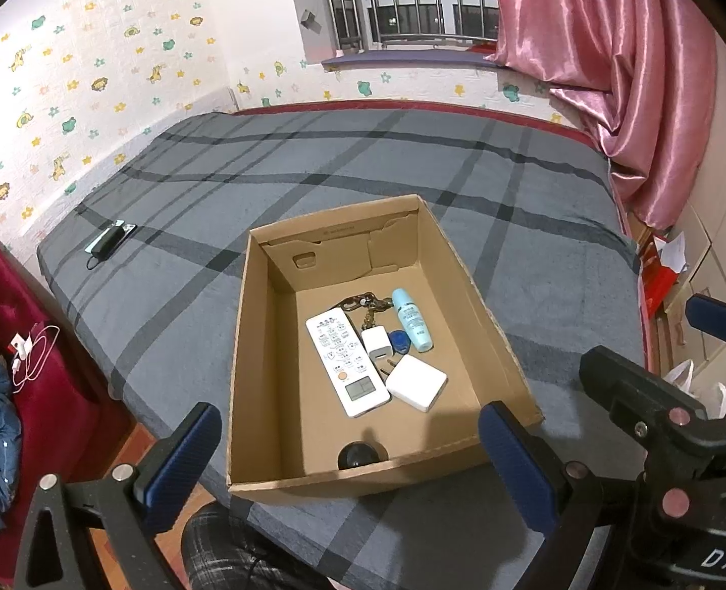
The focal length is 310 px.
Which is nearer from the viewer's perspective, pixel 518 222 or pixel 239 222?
pixel 518 222

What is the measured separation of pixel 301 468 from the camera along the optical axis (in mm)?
269

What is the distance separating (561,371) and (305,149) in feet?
2.801

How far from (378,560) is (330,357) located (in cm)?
21.9

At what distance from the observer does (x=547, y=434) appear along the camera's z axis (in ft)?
0.824

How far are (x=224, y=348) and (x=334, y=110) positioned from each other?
3.466ft

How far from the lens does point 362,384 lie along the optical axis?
1.033 feet

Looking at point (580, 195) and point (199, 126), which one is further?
point (199, 126)

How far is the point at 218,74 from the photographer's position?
4.830ft

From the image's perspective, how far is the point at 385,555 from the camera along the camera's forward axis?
0.202 metres

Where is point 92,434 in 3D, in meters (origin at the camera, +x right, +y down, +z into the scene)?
(-0.935, 0.465, 0.681)

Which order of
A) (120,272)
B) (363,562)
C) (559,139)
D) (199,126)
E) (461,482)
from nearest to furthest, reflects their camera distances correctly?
(363,562)
(461,482)
(120,272)
(559,139)
(199,126)

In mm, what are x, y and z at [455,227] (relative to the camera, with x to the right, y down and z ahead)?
(158, -117, 505)

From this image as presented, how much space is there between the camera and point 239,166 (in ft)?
2.831

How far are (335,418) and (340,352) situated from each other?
7.3 cm

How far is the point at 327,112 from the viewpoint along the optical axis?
1072 millimetres

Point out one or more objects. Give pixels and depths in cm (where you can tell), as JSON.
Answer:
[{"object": "small card", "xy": [90, 246]}, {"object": "key chain", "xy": [363, 303]}, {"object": "open cardboard box", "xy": [464, 280], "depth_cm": 28.6}, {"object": "small white plug charger", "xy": [378, 346], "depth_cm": 33.3}, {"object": "red padded bench", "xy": [74, 412]}, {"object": "white remote", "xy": [345, 363], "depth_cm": 32.9}]

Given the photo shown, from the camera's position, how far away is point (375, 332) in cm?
34.6
